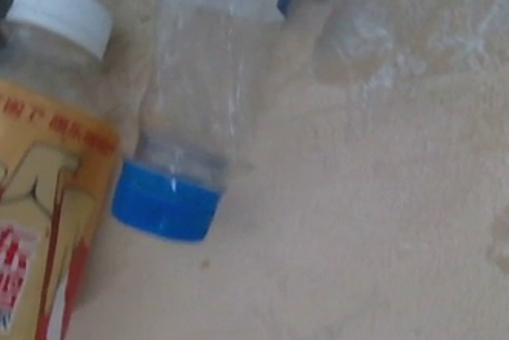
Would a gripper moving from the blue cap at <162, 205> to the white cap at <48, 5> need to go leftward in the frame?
yes
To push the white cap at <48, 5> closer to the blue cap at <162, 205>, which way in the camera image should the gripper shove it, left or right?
right
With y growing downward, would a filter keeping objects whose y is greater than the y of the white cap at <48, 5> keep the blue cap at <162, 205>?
yes
